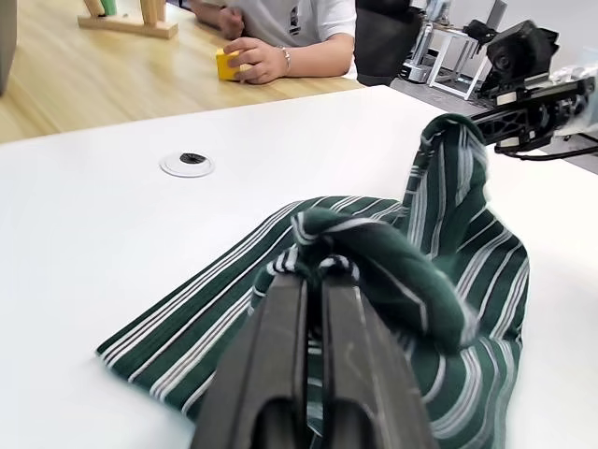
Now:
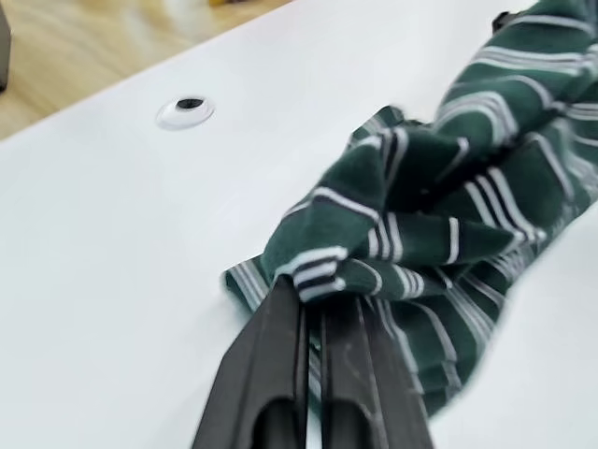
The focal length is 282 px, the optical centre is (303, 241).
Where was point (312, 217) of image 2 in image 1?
moved
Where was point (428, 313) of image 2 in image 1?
hidden
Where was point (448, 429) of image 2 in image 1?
out of view
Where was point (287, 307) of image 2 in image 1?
on the gripper
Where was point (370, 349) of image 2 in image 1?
on the gripper
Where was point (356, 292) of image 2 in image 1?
on the gripper
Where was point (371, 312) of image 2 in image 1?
on the gripper
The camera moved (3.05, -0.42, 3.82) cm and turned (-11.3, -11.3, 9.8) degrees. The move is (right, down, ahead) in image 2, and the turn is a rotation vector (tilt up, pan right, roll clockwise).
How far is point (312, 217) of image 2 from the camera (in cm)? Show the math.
Match in image 1: it moved, so can't triangulate
Depth by eye ≈ 7.1 cm
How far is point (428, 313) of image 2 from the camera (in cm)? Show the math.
Match in image 1: hidden, so can't triangulate
Depth by eye ≈ 13.5 cm
